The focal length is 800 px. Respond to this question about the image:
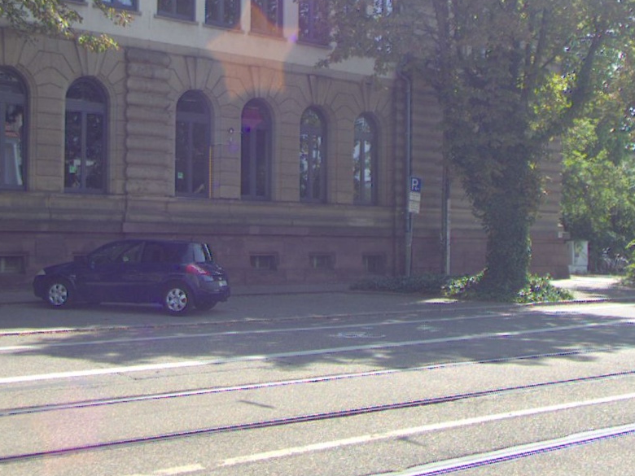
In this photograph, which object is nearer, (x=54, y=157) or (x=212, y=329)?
(x=212, y=329)

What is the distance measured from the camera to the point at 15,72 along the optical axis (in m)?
19.2

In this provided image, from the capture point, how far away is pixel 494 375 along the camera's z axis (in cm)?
886

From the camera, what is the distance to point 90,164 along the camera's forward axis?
72.4 ft

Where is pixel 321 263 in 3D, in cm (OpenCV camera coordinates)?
(5, 75, 2522)

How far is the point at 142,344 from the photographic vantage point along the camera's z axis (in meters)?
10.2

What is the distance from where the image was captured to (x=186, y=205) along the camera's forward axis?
22.2 metres

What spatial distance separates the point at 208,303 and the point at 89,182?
20.0 feet

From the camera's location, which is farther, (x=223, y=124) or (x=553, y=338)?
(x=223, y=124)

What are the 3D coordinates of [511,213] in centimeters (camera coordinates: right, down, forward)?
(497, -63, 2198)

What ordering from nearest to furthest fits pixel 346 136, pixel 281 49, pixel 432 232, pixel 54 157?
pixel 54 157 < pixel 281 49 < pixel 346 136 < pixel 432 232

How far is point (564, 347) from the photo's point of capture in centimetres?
1132

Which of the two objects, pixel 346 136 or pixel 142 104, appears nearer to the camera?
pixel 142 104

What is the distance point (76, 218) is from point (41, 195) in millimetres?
1048

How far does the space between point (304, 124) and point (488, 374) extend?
1751cm

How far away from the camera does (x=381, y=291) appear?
21.2 meters

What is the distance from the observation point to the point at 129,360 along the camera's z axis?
352 inches

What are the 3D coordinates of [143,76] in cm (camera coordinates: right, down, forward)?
(-469, -421, 2113)

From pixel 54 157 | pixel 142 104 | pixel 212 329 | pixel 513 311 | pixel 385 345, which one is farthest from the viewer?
pixel 142 104

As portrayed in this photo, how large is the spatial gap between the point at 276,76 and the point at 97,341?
49.7ft

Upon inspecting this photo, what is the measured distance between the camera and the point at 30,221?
19.0 m

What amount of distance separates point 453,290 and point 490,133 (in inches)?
159

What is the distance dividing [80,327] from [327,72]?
50.6ft
